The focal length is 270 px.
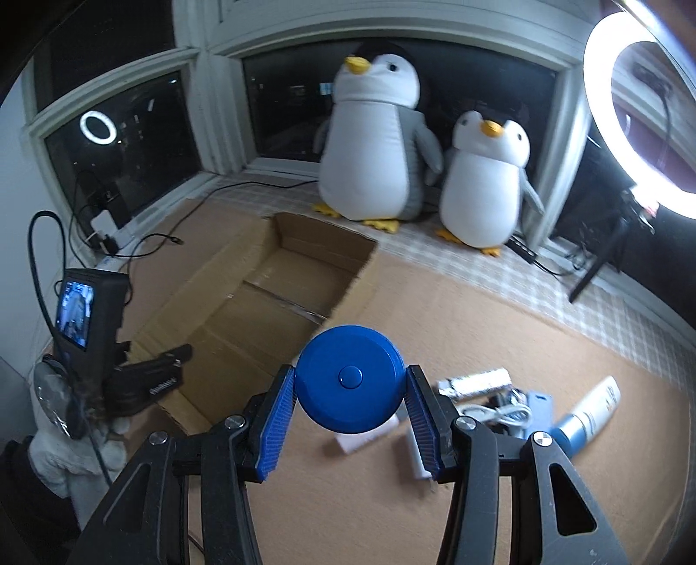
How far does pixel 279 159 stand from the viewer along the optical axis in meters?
0.575

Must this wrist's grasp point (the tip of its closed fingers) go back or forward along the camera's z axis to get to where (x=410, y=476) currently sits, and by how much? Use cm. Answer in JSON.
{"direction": "forward", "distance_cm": 6.2}

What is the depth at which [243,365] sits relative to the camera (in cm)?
25.8

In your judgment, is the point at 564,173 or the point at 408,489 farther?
the point at 564,173

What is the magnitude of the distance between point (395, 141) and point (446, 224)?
0.475 feet

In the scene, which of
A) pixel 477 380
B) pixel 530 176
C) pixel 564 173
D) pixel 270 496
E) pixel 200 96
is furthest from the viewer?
pixel 200 96

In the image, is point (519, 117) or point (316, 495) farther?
point (519, 117)

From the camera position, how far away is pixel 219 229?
42.8cm

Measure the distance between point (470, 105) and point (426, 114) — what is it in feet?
0.255

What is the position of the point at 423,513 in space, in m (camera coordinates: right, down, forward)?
(0.062, 0.179, 0.168)

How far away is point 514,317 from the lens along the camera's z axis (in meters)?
0.292

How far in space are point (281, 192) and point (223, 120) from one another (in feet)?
0.889

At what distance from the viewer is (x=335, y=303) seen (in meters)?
0.305

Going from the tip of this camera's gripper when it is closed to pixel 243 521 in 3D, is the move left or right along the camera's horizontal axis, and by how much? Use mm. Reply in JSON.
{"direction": "left", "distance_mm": 24}

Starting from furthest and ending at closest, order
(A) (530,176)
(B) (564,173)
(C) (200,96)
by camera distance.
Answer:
(C) (200,96) > (A) (530,176) > (B) (564,173)

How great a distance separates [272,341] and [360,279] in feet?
0.374

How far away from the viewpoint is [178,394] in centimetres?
22.6

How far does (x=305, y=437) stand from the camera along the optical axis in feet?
0.712

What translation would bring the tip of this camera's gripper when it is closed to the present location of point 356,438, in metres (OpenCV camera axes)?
(0.004, 0.076, 0.072)

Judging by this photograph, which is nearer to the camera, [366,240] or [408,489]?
[408,489]

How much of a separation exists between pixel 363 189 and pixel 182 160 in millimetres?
504

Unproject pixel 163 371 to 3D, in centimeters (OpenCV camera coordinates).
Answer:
(-15.2, 5.7, 17.5)

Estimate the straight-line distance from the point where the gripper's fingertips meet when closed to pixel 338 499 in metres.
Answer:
0.139

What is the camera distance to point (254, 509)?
170 millimetres

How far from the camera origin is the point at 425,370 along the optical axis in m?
0.257

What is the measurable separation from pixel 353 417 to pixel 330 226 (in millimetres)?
248

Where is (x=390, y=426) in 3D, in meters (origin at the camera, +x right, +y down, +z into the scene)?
(0.035, 0.107, 0.210)
